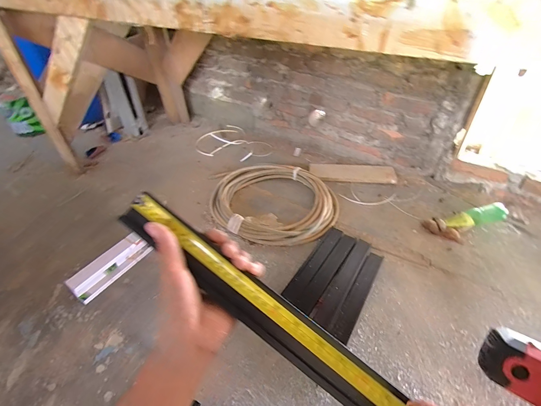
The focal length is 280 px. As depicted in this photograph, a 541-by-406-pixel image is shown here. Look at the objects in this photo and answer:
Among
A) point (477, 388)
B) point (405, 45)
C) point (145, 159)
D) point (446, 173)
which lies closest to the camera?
point (405, 45)

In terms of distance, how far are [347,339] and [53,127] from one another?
120.3 cm

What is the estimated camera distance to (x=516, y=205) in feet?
3.390

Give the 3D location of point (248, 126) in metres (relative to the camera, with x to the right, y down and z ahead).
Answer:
(-0.113, -0.393, 1.446)

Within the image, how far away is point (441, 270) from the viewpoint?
0.837 metres

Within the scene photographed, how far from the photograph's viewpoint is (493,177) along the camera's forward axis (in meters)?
1.046

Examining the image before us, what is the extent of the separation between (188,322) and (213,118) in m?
1.490

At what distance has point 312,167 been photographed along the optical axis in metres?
1.217

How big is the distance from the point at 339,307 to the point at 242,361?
0.278m

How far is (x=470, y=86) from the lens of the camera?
941mm

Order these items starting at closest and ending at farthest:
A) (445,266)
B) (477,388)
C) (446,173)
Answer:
1. (477,388)
2. (445,266)
3. (446,173)

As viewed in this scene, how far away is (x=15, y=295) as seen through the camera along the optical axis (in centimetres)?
80.4

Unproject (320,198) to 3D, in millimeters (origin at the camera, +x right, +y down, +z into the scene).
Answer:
(180, -15, 1006)

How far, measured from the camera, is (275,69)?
1.241 meters

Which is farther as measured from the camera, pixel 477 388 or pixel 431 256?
pixel 431 256

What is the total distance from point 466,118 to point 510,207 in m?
0.361

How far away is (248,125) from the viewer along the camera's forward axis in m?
1.444

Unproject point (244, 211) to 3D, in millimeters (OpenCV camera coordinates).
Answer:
(-99, 34, 1074)

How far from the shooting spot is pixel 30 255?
891mm

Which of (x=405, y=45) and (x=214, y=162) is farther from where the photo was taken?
(x=214, y=162)

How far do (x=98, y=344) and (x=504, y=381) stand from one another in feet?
2.775

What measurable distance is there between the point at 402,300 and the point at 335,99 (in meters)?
0.833

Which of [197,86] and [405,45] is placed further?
[197,86]
